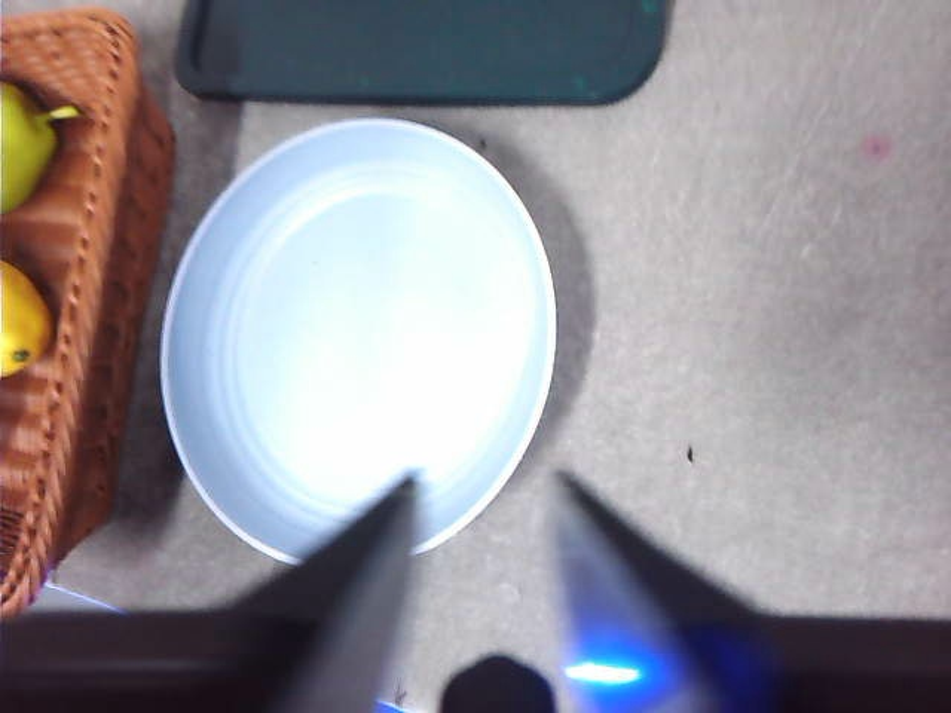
**How far forward, along the gripper's axis, is the green apple located at column 27, row 137 from the tips of the jaws?**
Roughly 27.4 centimetres.

**Gripper-to-green apple located at column 27, row 137 alignment offset, please.**
Left by 24.7 centimetres, up by 5.1 centimetres.

**Tell me the along-axis distance from the gripper's tips to the lemon located at column 24, row 315.**
Roughly 24.0 centimetres.

**The plate located at column 358, row 333 is to the right of the end effector, true?**
No.

**How far is the plate located at column 358, row 333 beyond where the jaws currently end, along the gripper axis?**
Roughly 19.9 centimetres.

